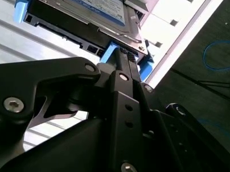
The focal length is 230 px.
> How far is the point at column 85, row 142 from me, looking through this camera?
7.7 centimetres
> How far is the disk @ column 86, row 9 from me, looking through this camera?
18.7 centimetres
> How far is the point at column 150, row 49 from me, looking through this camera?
35.5 centimetres
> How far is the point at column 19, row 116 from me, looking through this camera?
7.0 centimetres
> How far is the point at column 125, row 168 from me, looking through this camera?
6.7 centimetres
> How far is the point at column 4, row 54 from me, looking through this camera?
35.5 centimetres
